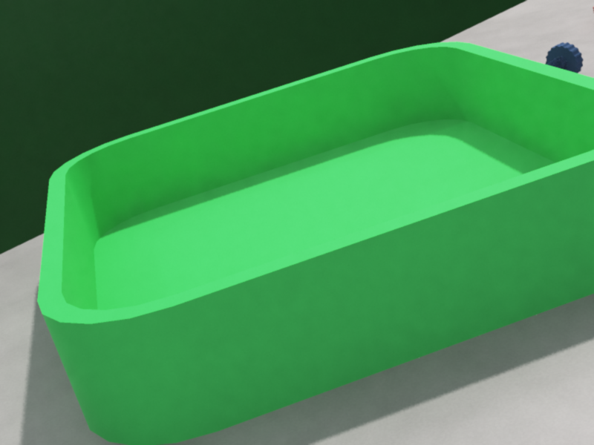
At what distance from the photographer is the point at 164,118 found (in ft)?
2.648

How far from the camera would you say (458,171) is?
1.337 feet

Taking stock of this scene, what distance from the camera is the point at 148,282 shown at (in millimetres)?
384

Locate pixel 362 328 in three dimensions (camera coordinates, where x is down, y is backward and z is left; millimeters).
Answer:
(31, -271, -19)

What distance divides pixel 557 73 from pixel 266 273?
0.169 m

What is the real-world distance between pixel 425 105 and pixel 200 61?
1.240 ft

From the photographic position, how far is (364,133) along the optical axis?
19.32 inches

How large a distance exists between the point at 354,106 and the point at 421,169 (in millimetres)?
77

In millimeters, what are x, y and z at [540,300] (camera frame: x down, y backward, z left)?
(24, -282, -73)

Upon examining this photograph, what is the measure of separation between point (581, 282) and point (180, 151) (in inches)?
9.59

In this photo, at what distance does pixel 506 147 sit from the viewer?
420 mm

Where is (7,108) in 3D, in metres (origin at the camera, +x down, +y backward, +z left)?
(-0.087, -0.719, 0.222)

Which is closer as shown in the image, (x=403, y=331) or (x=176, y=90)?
(x=403, y=331)

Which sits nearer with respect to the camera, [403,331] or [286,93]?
[403,331]

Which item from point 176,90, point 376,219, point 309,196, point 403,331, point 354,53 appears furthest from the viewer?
point 354,53

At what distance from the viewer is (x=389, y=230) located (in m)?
0.265

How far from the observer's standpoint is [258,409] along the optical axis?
27.1cm

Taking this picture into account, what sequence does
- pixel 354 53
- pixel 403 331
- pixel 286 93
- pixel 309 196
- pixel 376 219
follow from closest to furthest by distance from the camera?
1. pixel 403 331
2. pixel 376 219
3. pixel 309 196
4. pixel 286 93
5. pixel 354 53

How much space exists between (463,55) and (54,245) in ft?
0.718

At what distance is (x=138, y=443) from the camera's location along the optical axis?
10.79 inches

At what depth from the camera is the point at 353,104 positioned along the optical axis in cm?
48.5

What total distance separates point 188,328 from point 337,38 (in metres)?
0.696

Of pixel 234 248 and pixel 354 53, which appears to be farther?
pixel 354 53
